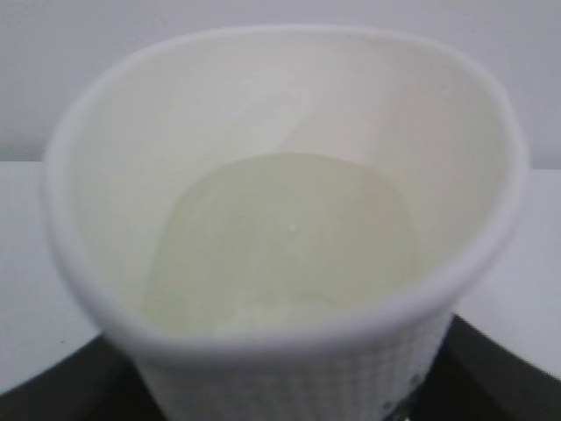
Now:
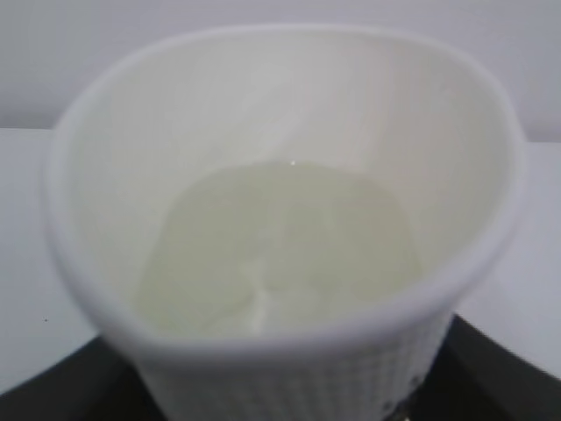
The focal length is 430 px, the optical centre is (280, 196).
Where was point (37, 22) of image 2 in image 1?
[49, 66]
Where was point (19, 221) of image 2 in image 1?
[36, 252]
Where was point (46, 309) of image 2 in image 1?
[63, 333]
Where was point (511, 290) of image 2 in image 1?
[475, 312]
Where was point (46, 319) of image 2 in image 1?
[63, 343]
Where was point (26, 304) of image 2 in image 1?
[46, 329]
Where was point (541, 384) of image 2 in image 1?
on the gripper
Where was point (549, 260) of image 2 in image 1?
[510, 284]
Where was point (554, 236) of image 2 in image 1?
[516, 261]
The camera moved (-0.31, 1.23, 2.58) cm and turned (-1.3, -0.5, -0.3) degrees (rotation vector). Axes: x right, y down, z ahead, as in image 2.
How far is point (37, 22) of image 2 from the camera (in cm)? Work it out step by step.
Match in image 1: (49, 66)
Lens distortion: small
Without the rotation = (49, 66) rotated by (1.3, 0.5, 0.3) degrees = (53, 55)
Parallax in y = 55 − 22 = 33 px
Pixels from centre = 55 − 196 = -141 px
Depth = (focal length × move down − pixels from centre × move ahead) ÷ parallax = (430 × 1.23 − (-141) × 2.58) ÷ 33 = (528.9 − (-363.78)) ÷ 33 = 892.68 ÷ 33 = 27.1 cm
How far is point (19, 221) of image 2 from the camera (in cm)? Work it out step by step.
Match in image 1: (36, 252)
Lens distortion: small
Without the rotation = (36, 252) rotated by (1.3, 0.5, 0.3) degrees = (41, 241)
Parallax in x = 41 − 19 = 22 px
Pixels from centre = 41 − 280 = -239 px
Depth = (focal length × move right − pixels from centre × move ahead) ÷ parallax = (430 × (-0.31) − (-239) × 2.58) ÷ 22 = (-133.3 − (-616.62)) ÷ 22 = 483.32 ÷ 22 = 22.0 cm
